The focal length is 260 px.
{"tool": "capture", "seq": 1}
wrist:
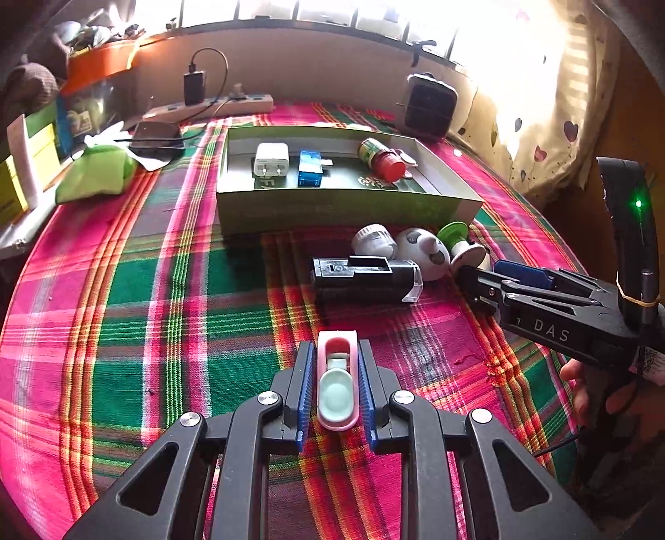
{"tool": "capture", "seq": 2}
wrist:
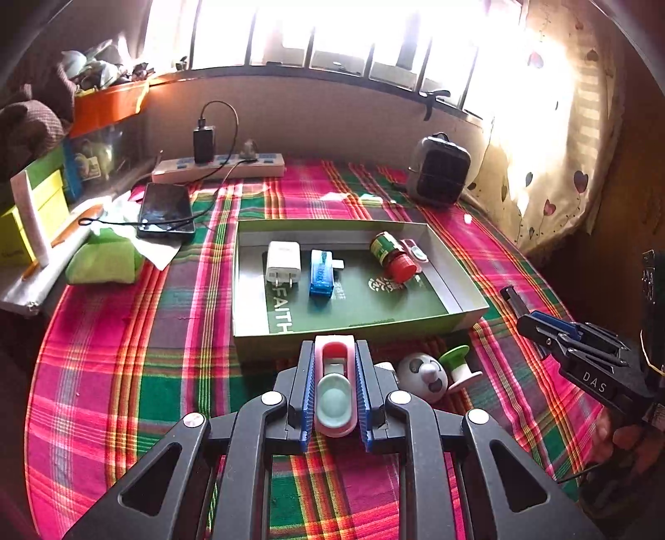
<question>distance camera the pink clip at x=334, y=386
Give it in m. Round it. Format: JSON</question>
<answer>{"answer_m": 0.10}</answer>
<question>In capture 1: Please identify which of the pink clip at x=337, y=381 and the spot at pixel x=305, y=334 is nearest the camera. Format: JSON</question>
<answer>{"answer": "pink clip at x=337, y=381"}</answer>
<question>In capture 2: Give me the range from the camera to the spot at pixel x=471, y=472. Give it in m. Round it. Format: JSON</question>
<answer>{"answer_m": 0.05}</answer>
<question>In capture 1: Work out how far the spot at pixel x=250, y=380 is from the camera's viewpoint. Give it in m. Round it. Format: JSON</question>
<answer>{"answer_m": 0.11}</answer>
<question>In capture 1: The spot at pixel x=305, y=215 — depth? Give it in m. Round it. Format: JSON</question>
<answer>{"answer_m": 0.18}</answer>
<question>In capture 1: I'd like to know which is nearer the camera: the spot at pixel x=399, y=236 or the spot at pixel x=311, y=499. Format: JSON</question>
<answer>{"answer": "spot at pixel x=311, y=499"}</answer>
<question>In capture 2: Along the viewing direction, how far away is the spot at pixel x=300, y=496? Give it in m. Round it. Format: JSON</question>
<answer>{"answer_m": 0.12}</answer>
